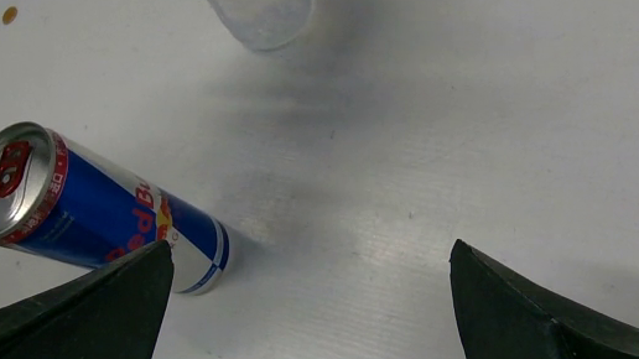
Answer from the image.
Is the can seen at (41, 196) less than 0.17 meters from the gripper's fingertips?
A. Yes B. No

A

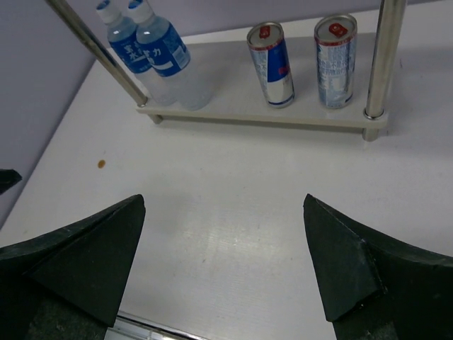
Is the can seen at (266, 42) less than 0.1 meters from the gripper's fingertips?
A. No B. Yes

A

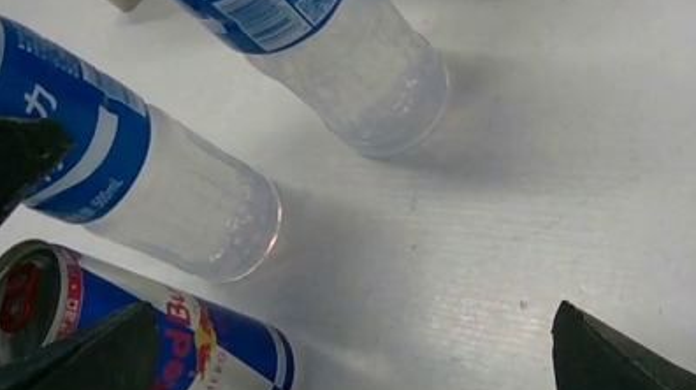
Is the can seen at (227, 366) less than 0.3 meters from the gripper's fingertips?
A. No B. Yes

B

